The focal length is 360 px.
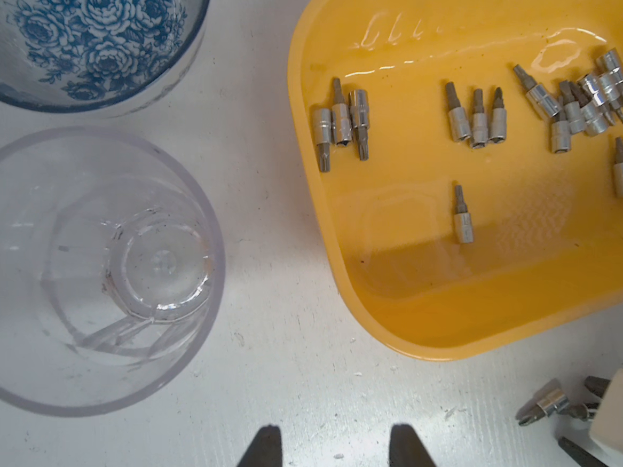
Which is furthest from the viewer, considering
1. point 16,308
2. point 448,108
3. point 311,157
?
point 448,108

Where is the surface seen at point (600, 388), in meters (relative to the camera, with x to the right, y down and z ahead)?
(0.183, 0.091, 0.235)

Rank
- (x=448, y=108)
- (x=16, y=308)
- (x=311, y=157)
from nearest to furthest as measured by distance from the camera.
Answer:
1. (x=311, y=157)
2. (x=16, y=308)
3. (x=448, y=108)

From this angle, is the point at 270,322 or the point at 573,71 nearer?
the point at 270,322

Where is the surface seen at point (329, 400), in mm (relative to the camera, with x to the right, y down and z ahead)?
(10, 91, 214)

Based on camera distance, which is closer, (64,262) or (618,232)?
(64,262)

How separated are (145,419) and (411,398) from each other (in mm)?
153

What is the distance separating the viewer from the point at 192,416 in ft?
0.658

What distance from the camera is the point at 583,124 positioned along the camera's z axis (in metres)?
0.234

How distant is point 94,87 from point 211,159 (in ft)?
0.217

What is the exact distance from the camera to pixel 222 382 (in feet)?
0.668

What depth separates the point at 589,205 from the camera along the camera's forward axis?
243 mm

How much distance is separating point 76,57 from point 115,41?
0.021 metres

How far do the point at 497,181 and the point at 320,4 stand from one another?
15.4 cm

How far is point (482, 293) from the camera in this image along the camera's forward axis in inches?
8.16

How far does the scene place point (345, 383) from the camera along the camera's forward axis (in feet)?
0.707

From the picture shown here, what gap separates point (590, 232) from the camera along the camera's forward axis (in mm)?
238

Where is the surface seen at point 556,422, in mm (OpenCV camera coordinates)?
(156, 113, 236)

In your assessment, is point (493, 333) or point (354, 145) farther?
point (354, 145)

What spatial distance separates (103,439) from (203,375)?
2.34 inches

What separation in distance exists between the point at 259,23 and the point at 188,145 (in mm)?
82

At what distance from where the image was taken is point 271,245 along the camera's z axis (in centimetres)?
21.0

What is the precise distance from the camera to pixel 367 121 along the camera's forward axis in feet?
0.691
